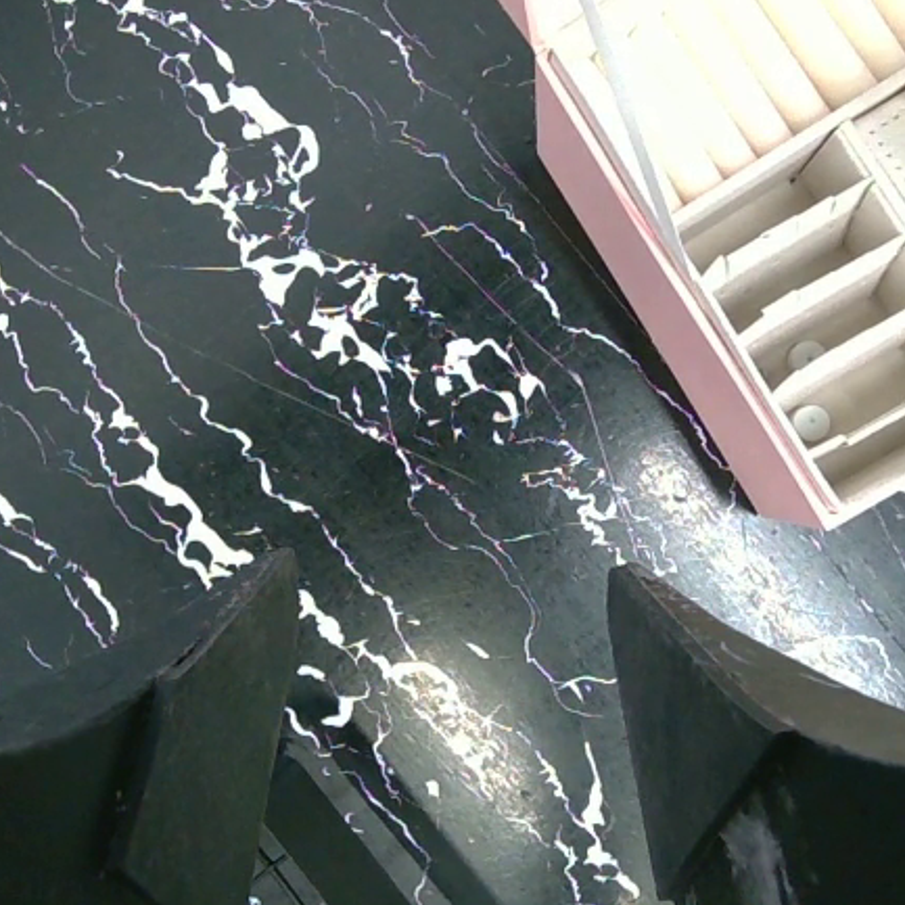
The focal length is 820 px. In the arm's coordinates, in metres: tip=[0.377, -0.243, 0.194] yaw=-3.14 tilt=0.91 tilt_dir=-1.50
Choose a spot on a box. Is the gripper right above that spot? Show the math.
Box: at (860, 308)
Where the gripper would land: (493, 537)
Gap right in the image: about 0.123 m
Gap up in the image: about 0.081 m
Image right, in the arm's axes = (cos(yaw), sin(yaw)) = (cos(-3.14), sin(-3.14)) = (-1.000, -0.002)
Image up, in the arm's axes = (-sin(yaw), cos(yaw)) = (0.002, -1.000)
Move = gap right * image right + gap up * image up = 0.123 * (-1.000, -0.002) + 0.081 * (0.002, -1.000) = (-0.123, -0.081) m
Goal = tip + move = (0.377, -0.243) + (-0.123, -0.081) = (0.254, -0.324) m
Length of the move = sqrt((-0.123)^2 + (-0.081)^2) = 0.147 m
Lined up (within 0.02 m)? 0.147 >= 0.02, so no
